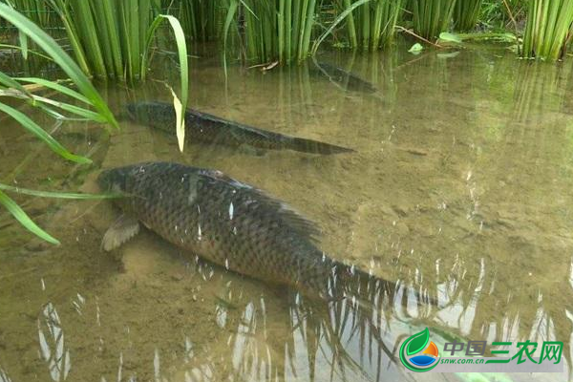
Where along the depth axis is the reed leaf @ 181,61, counting from the camera? No need to be exact. Answer in a sentence.
The distance from the camera to the reed leaf @ 181,61 comes out to 1.4 m.
